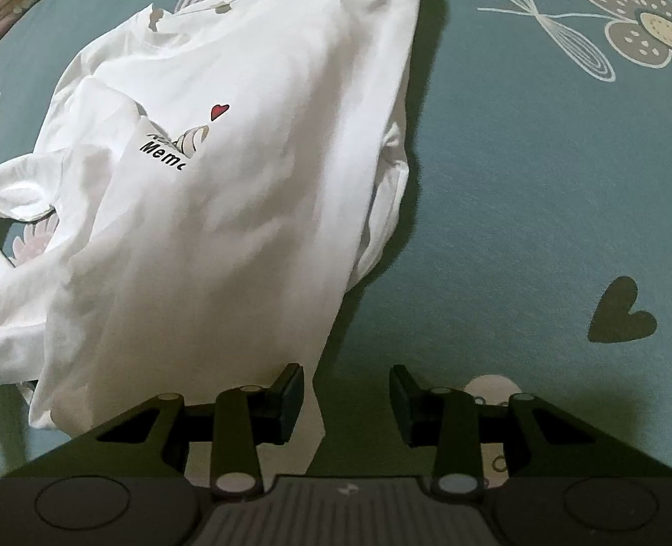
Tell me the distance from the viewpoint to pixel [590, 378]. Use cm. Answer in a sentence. It's 15.2 cm away.
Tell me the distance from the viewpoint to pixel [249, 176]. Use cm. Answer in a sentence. It's 14.6 cm away.
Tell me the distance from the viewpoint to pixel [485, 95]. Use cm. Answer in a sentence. It's 19.6 cm away.
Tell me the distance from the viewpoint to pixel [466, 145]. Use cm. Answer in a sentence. It's 19.3 cm away.
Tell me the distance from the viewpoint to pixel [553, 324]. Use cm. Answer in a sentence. It's 16.3 cm away.
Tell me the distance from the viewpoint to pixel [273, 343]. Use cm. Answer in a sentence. It's 15.0 cm away.
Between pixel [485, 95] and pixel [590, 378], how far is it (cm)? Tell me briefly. Estimated: 17.1 cm.
